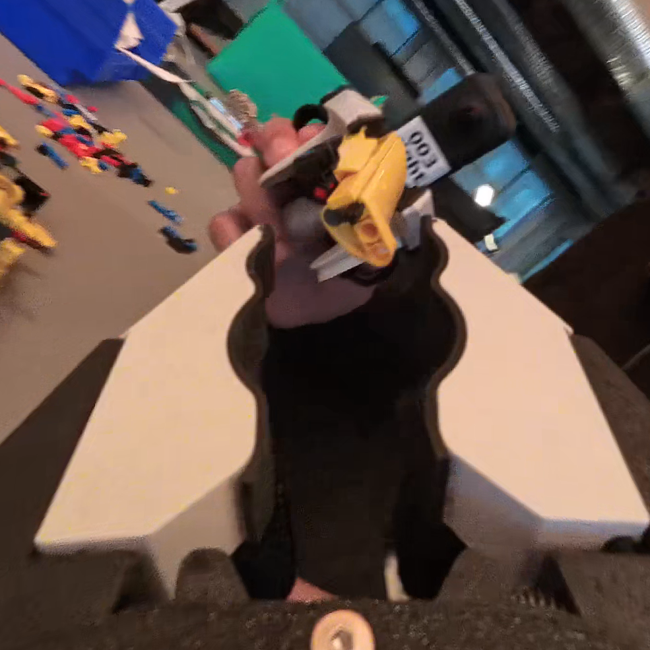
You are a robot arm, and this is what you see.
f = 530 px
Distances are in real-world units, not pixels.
Operator: Let me check the distance from the spot at pixel [592, 62] to the spot at pixel [147, 502].
Robot: Close to 221.7 inches.
Operator: Camera distance of the spot at pixel [366, 143]?
Robot: I'd say 6.8 inches.
Operator: The spot at pixel [18, 416] nearer to the lens than the spot at pixel [147, 502]?
Robot: No.
Operator: Is the spot at pixel [592, 62] less than 390 inches from the camera?
Robot: Yes.
Operator: checking depth order, the spot at pixel [633, 10] or the spot at pixel [187, 367] nearer the camera?
Robot: Should be the spot at pixel [187, 367].
Operator: Please tell me the depth of the spot at pixel [134, 480] as seen from the camera.
Robot: Approximately 2.9 inches.
